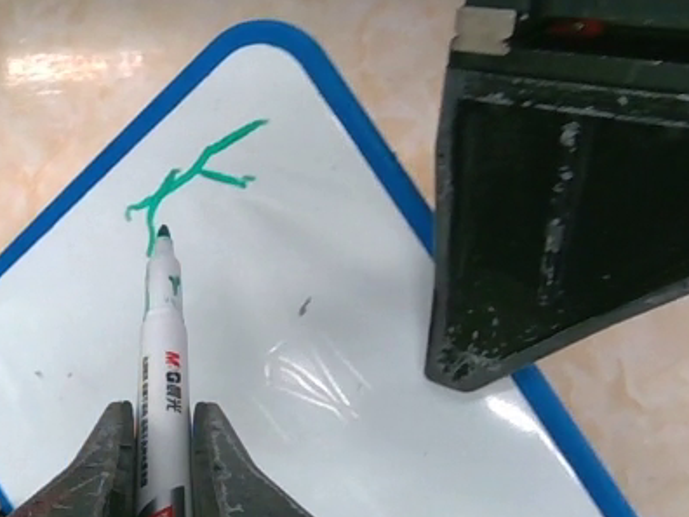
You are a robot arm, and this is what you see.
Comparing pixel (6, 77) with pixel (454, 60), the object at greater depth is pixel (6, 77).
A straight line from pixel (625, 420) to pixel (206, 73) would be 27 cm long.
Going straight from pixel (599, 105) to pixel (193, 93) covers 11 cm.
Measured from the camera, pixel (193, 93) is 21 cm away.
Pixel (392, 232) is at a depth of 20 cm.
